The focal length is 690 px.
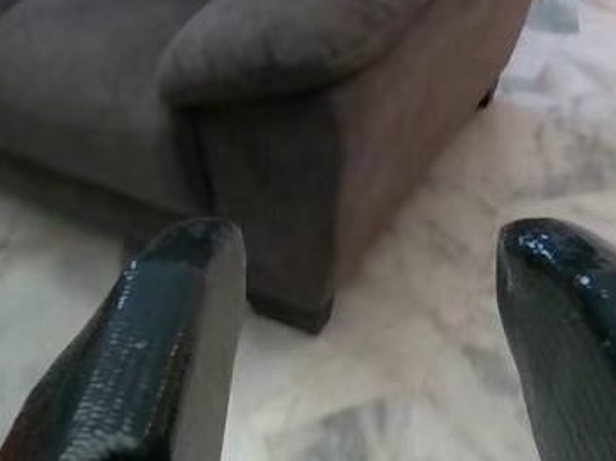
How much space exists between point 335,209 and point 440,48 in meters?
0.295

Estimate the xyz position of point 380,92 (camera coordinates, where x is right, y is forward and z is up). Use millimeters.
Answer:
(89, 843, 170)

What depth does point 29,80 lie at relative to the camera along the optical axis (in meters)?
1.017

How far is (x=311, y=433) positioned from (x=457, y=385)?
0.217 meters

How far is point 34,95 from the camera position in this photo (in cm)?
101.3

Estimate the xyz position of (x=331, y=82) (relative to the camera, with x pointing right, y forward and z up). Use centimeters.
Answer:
(2.7, 78.4, 17.0)

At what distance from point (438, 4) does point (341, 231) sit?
334 mm

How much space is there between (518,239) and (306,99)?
28.12 inches

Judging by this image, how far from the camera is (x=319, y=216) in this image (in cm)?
87.6

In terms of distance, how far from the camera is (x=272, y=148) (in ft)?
2.773

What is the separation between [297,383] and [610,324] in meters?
0.980

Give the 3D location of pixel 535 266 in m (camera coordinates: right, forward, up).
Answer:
(0.029, 0.088, -0.005)

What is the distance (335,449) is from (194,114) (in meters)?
0.481

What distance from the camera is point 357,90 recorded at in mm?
806

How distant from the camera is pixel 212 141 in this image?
0.875 metres

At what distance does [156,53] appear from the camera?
3.003 feet

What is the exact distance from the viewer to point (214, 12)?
0.813m

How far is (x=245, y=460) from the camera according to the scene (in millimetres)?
945
